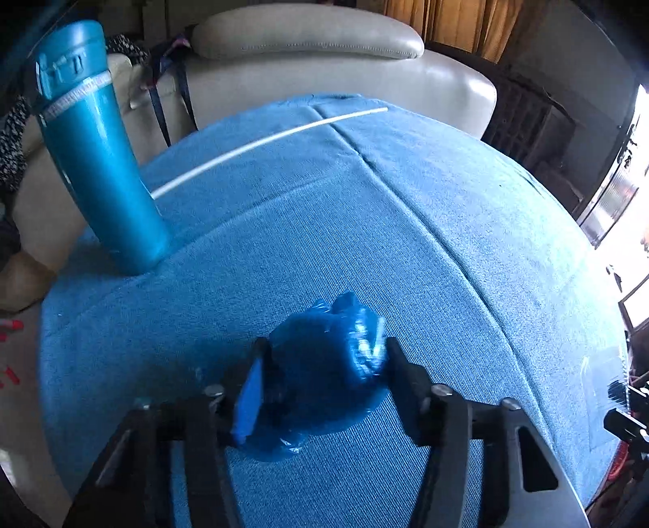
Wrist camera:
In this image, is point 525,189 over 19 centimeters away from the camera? Yes
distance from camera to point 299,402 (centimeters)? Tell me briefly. Along the camera's viewing axis, point 299,402 is 9.7 centimeters out.
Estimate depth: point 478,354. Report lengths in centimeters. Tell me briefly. The depth of point 478,354 is 16.3 centimeters.
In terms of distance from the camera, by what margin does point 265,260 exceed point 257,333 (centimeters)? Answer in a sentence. The difference in camera distance, point 265,260 minus point 257,333, is 3.5 centimeters.
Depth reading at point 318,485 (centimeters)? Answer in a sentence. The estimated depth of point 318,485 from the camera is 11.1 centimeters.
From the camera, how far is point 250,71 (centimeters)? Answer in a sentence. From the look of it, point 250,71 is 35.8 centimeters from the camera.
